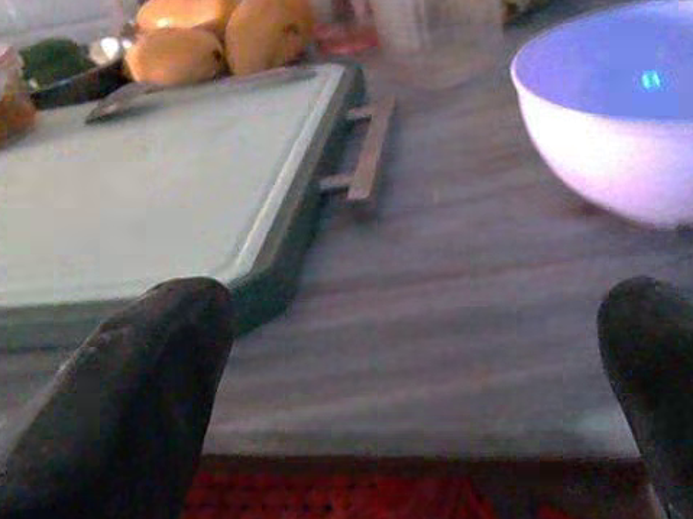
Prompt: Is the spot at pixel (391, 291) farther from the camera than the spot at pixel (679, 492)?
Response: yes

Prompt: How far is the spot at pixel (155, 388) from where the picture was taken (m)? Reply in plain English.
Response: That's 0.071 m.

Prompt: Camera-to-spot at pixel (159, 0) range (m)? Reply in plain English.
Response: Roughly 0.563 m.

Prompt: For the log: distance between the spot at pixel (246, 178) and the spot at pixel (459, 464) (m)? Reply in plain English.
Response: Best guess: 0.183 m.

